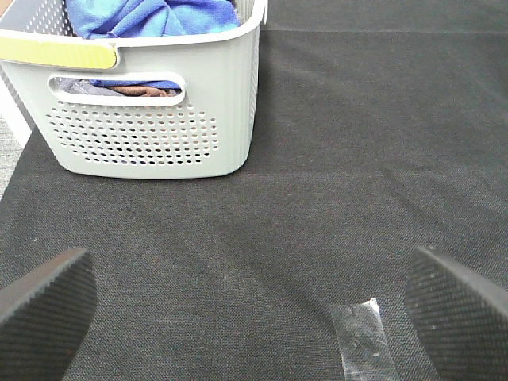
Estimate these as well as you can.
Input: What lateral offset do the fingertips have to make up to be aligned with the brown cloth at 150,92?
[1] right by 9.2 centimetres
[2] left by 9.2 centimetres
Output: [2]
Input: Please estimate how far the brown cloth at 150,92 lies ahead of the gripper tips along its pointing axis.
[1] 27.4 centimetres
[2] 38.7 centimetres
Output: [1]
